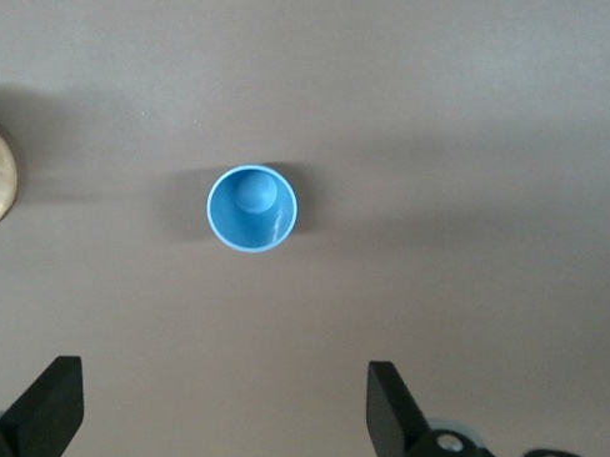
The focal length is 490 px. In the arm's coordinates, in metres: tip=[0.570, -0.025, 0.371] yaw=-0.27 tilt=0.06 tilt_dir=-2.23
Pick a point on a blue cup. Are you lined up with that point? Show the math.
Blue cup: at (250, 200)
Going straight down, the gripper lands at: (254, 215)
Error right in the image ≈ -0.004 m
Error up in the image ≈ 0.014 m
Image right, in the arm's axes = (cos(yaw), sin(yaw)) = (cos(-0.27), sin(-0.27)) = (0.964, -0.267)
Image up, in the arm's axes = (-sin(yaw), cos(yaw)) = (0.267, 0.964)
Move = error right × image right + error up × image up = -0.004 × (0.964, -0.267) + 0.014 × (0.267, 0.964) = (0.000, 0.015) m
Goal = tip + move = (0.570, -0.025) + (0.000, 0.015) = (0.570, -0.010) m
Length of the move = √(0.000² + 0.015²) = 0.015 m
Lined up (within 0.02 m)? 0.015 < 0.02, so yes
